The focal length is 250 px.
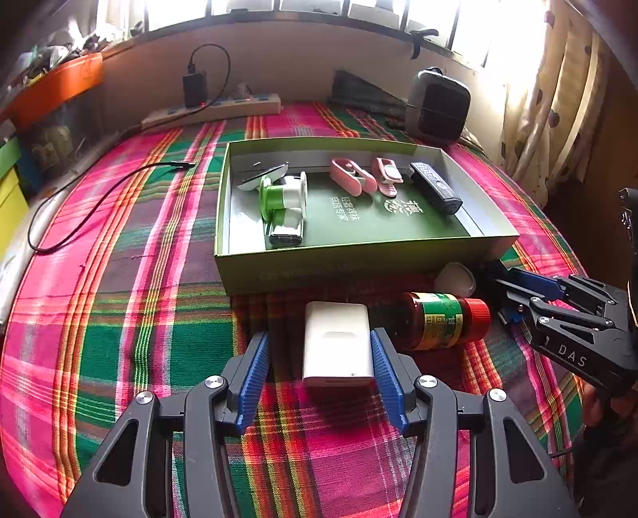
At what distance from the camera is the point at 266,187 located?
0.16 metres

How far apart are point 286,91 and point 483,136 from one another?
0.59 metres

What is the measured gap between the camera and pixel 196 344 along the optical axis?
0.393 feet

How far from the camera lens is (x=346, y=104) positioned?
43.9cm

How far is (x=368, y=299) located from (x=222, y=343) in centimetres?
9.1

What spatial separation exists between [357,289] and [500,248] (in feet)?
0.46

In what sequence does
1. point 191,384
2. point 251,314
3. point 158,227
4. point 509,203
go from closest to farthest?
point 191,384
point 251,314
point 158,227
point 509,203

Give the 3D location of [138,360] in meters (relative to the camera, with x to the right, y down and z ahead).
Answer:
(-0.103, 0.051, 0.106)

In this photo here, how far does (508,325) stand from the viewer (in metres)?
0.15

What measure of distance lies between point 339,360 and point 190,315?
90mm

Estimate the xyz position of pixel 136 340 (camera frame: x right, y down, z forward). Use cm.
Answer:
(-10.9, 4.1, 11.3)

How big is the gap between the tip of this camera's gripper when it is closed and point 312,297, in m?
0.03

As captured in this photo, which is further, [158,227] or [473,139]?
[473,139]

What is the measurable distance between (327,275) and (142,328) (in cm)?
11.9

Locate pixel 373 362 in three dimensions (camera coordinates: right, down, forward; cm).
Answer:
(2.5, 4.2, 10.7)

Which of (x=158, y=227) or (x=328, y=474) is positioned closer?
(x=328, y=474)

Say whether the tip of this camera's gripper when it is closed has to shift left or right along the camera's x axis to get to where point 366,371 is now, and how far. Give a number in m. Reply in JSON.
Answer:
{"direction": "right", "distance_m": 0.022}

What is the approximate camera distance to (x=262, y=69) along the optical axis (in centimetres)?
36.5

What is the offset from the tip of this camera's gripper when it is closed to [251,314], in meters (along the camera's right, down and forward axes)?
(-0.038, -0.010, 0.005)

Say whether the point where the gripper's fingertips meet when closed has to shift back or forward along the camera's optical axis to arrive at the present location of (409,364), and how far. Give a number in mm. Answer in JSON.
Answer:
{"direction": "back", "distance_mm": 43}

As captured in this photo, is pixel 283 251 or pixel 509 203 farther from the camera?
pixel 509 203

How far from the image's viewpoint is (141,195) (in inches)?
7.64

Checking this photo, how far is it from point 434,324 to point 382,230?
9.8 cm

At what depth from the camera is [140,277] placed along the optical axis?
14.0 centimetres

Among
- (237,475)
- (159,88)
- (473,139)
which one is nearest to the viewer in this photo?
(237,475)

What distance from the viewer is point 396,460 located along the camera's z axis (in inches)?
3.61

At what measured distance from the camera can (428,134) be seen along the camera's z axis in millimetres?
349
